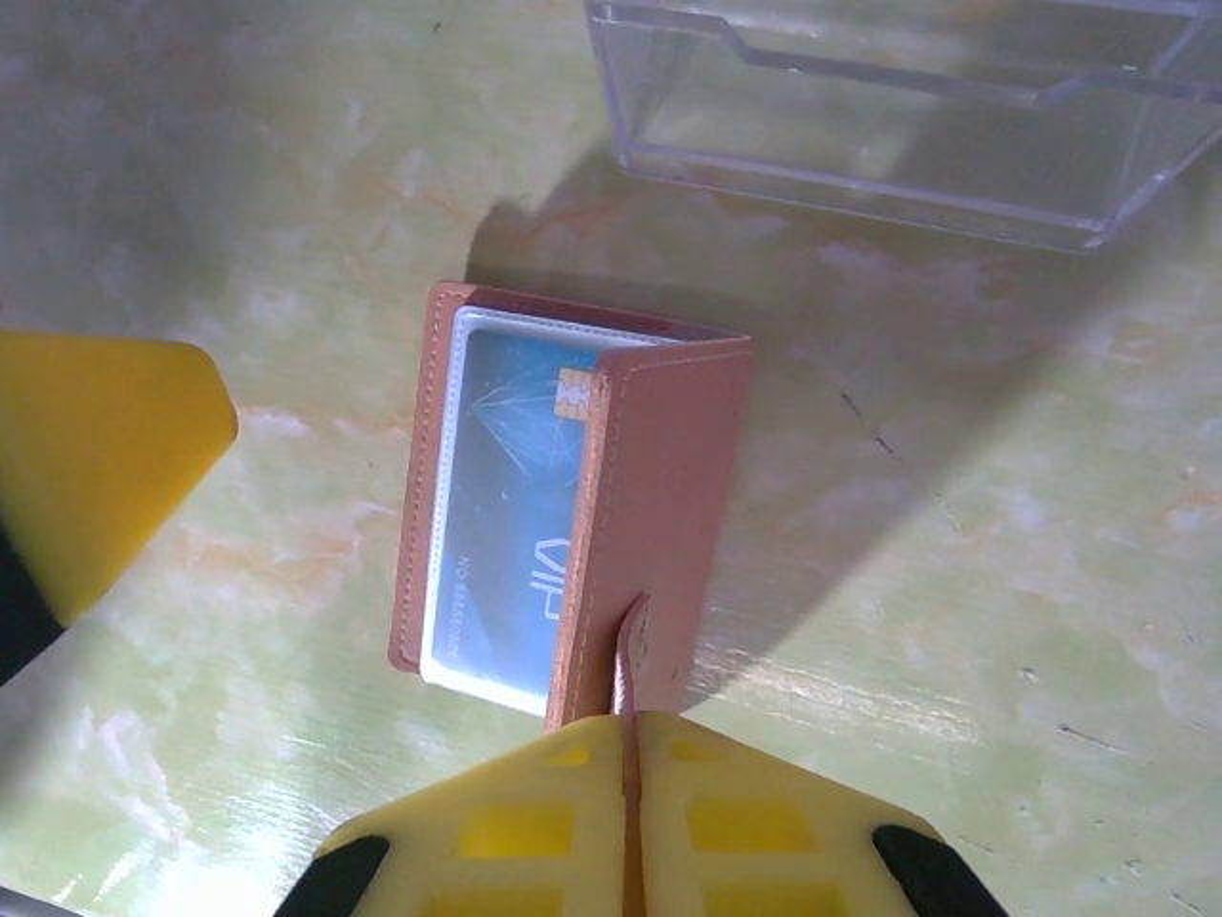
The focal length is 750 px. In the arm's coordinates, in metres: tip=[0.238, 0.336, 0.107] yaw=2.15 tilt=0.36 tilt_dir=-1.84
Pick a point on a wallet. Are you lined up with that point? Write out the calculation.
Wallet: at (659, 480)
Spot straight below the gripper: (718, 545)
Error right in the image ≈ -0.002 m
Error up in the image ≈ 0.028 m
Image right, in the arm's axes = (cos(yaw), sin(yaw)) = (cos(2.15), sin(2.15)) = (-0.547, 0.837)
Image up, in the arm's axes = (-sin(yaw), cos(yaw)) = (-0.837, -0.547)
Move = error right · image right + error up · image up = -0.002 · (-0.547, 0.837) + 0.028 · (-0.837, -0.547) = (-0.022, -0.017) m
Target = tip + move = (0.238, 0.336) + (-0.022, -0.017) = (0.216, 0.319) m
Length of the move = √((-0.022)² + (-0.017)²) = 0.028 m
Lined up (within 0.02 m)? 0.028 ≥ 0.02, so no
